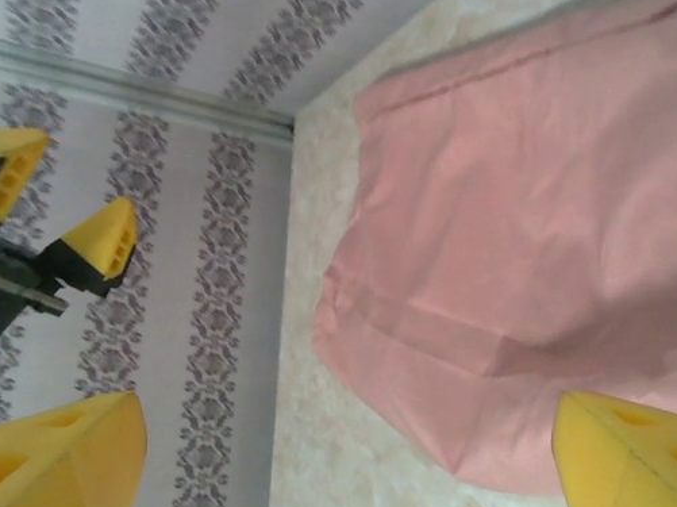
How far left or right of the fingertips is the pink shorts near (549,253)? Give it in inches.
Maybe 5.1 inches right.
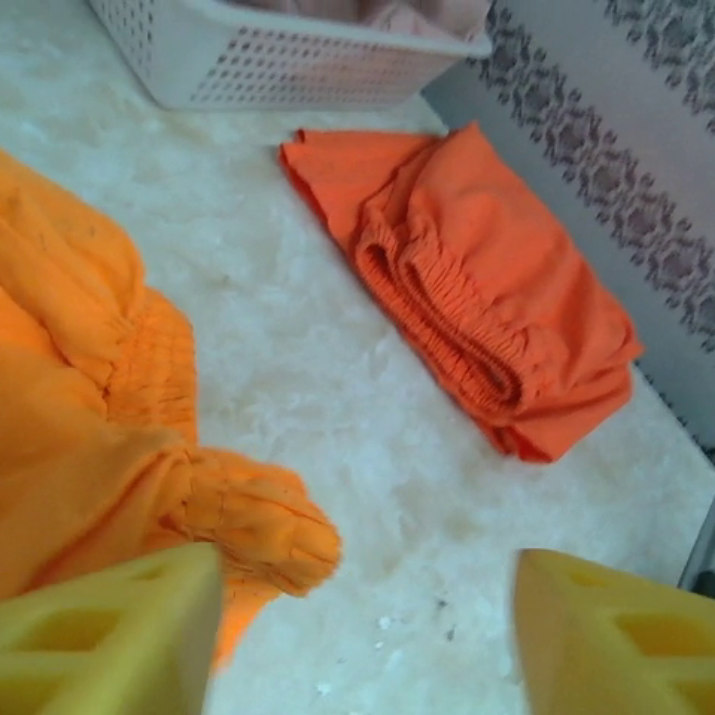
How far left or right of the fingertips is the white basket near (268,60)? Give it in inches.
Maybe 2.6 inches left.
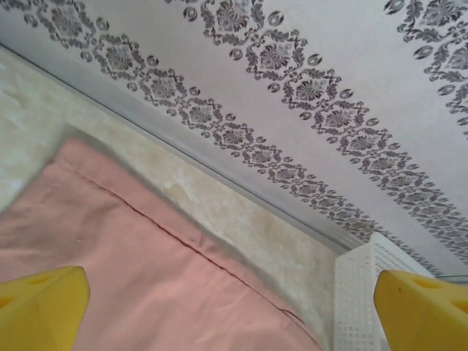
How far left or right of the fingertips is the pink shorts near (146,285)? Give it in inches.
Maybe 4.0 inches left.
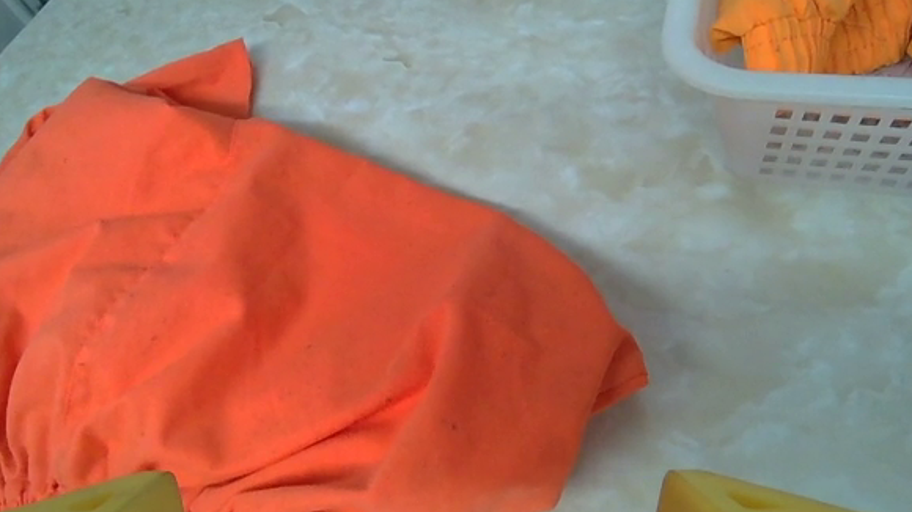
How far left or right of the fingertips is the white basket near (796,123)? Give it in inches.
Maybe 6.6 inches right.
